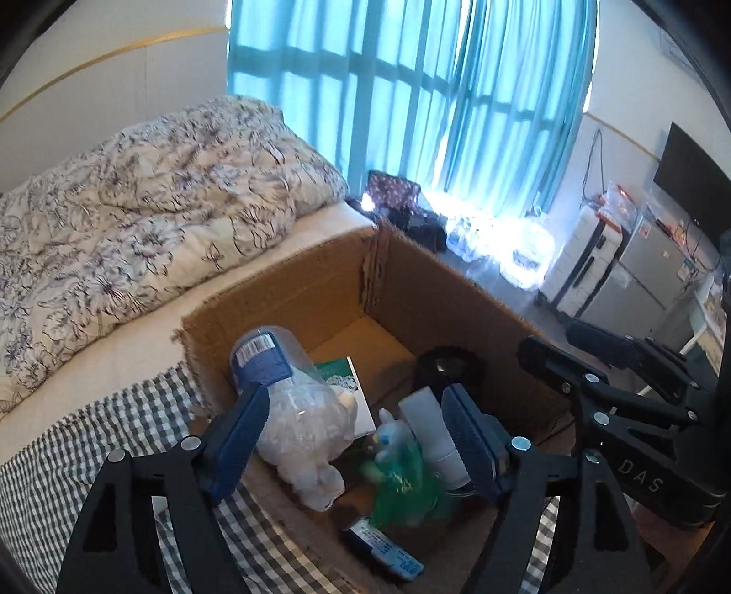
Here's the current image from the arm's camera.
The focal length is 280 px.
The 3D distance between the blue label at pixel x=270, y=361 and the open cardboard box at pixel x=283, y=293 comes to 89 mm.
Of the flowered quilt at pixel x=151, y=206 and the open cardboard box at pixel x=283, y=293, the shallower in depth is the open cardboard box.
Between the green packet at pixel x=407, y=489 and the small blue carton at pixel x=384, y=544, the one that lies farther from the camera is the green packet.
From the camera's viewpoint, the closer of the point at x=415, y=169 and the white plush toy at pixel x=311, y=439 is the white plush toy at pixel x=311, y=439.
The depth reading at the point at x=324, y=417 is 165 mm.
